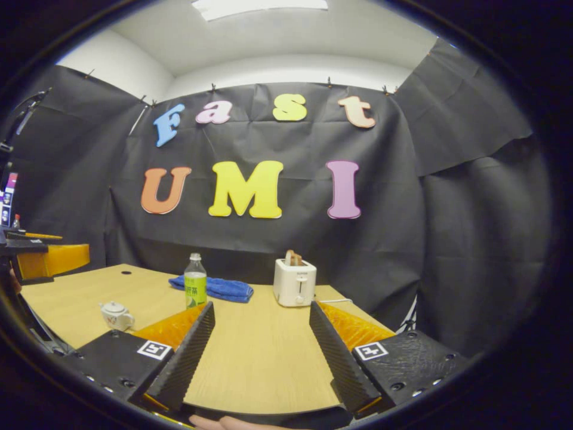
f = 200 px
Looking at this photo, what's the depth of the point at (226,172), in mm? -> That's 939 mm.
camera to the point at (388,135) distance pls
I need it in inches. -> 33.1 in or so.
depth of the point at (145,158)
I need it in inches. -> Its depth is about 39.6 in.
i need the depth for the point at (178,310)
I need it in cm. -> The camera is 45.4 cm from the point at (178,310).
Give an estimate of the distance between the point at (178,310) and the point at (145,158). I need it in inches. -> About 45.6 in, straight-line.
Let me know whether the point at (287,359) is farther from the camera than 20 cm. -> yes
